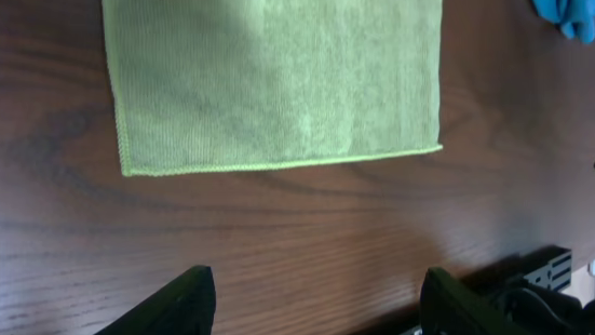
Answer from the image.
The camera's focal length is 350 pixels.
* **range to the spot at pixel (564, 235) (inches):** 22.7
* **camera-to-spot at pixel (442, 222) distance (inches):** 14.9
* **the spot at pixel (442, 222) ↔ the spot at pixel (225, 151) distance (inches):** 10.3
